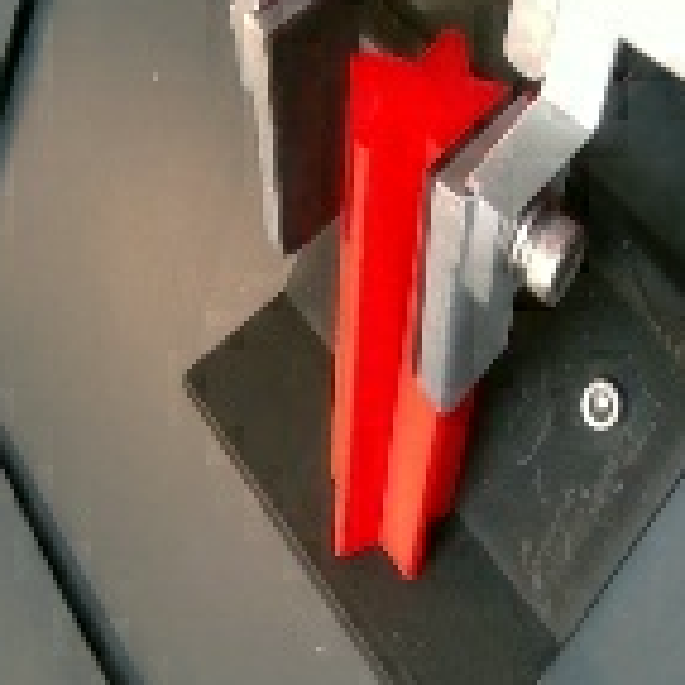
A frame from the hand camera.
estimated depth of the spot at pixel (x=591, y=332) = 19cm
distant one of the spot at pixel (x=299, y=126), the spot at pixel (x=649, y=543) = the spot at pixel (x=649, y=543)
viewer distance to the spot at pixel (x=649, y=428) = 18cm
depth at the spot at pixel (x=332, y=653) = 25cm
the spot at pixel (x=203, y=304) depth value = 28cm
